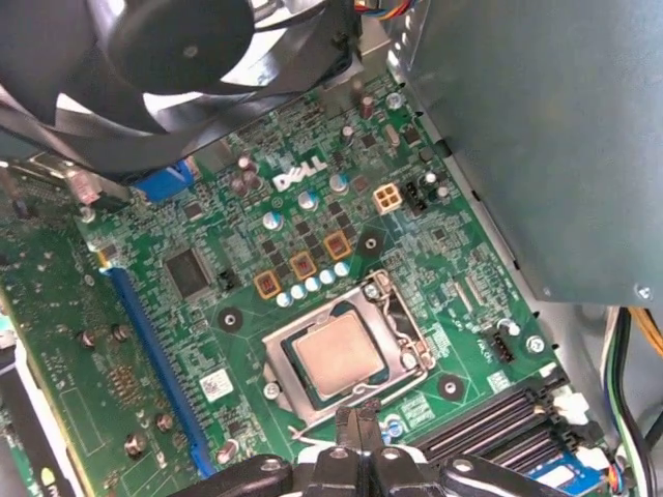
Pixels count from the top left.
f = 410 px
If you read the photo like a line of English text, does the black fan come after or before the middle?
before
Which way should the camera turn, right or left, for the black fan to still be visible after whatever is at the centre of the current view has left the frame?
left
